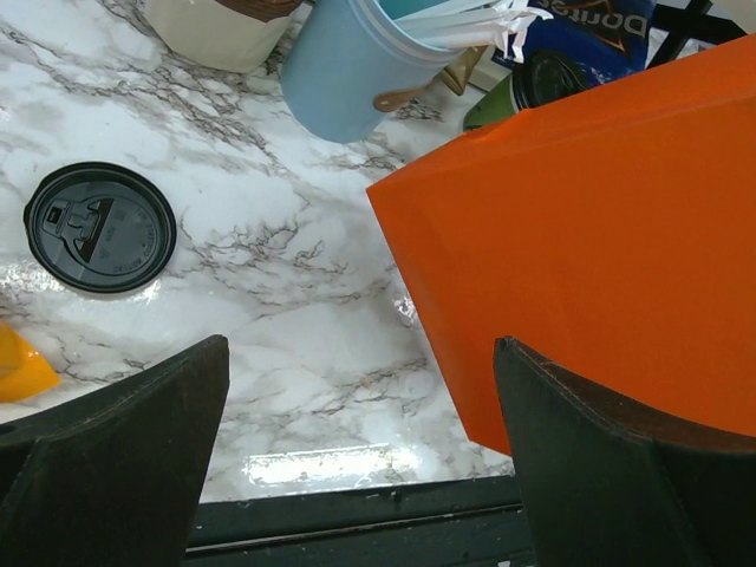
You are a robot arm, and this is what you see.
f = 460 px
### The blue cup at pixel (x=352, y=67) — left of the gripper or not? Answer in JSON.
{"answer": true}

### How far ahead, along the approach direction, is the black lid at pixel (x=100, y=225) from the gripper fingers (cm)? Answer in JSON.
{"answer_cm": 16.5}

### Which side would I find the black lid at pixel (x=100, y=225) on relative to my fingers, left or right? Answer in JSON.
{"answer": "left"}

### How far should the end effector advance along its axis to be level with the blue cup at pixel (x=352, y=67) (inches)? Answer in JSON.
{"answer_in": 10.3}

